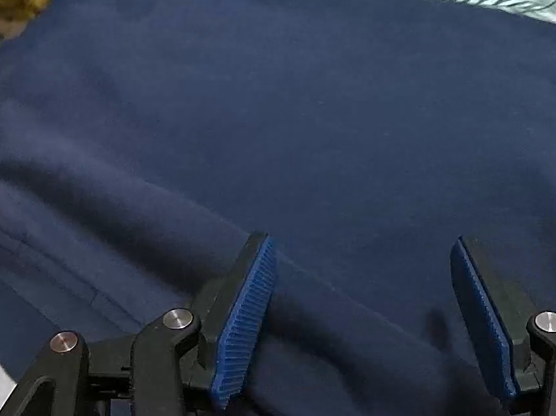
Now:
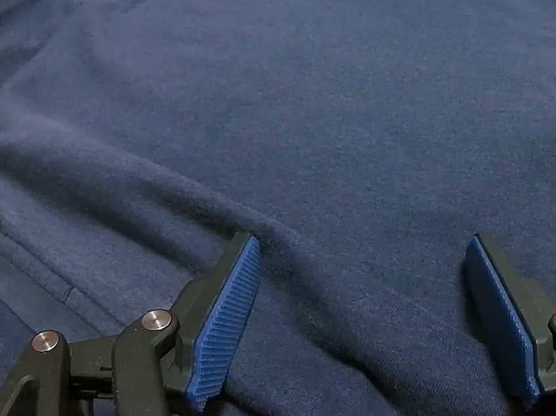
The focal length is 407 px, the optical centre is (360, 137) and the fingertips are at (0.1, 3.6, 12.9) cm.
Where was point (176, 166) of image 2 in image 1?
[180, 186]
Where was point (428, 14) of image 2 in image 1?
[413, 37]
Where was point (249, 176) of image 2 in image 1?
[245, 196]
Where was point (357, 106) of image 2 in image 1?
[344, 130]
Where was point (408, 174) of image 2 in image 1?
[386, 197]
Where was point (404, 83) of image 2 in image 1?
[387, 109]
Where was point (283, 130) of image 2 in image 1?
[276, 153]
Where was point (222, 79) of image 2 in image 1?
[221, 99]
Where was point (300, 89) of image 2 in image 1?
[292, 112]
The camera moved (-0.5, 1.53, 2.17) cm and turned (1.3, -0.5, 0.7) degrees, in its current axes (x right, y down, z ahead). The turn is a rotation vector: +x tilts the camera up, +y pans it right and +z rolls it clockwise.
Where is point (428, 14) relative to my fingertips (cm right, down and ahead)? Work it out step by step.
In image 1: (413, 37)
Lens distortion: too large to triangulate
Estimated depth ≈ 22.6 cm
Right of the camera ≈ 3.9 cm
Down from the camera ≈ -7.2 cm
From the fingertips = (right, down, depth) - fingertips = (3.9, -7.2, 22.6) - (0.1, 3.6, 12.9) = (3.8, -10.8, 9.7) cm
Between the fingers? no
